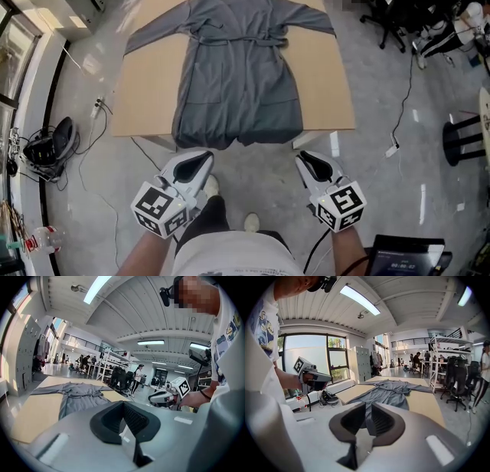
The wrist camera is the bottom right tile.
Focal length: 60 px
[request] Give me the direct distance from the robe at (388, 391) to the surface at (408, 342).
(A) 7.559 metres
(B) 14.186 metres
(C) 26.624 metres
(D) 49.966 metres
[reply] (A)
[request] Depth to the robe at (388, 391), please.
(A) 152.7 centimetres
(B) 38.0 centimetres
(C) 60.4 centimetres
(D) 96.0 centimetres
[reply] (C)
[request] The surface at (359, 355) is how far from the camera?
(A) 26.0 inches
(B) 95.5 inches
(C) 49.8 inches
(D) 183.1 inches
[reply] (B)
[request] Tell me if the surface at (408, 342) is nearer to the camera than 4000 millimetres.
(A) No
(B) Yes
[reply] (A)
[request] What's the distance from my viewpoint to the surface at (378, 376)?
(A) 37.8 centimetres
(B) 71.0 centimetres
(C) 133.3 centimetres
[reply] (C)
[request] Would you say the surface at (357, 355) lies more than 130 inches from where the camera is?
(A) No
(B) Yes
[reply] (A)
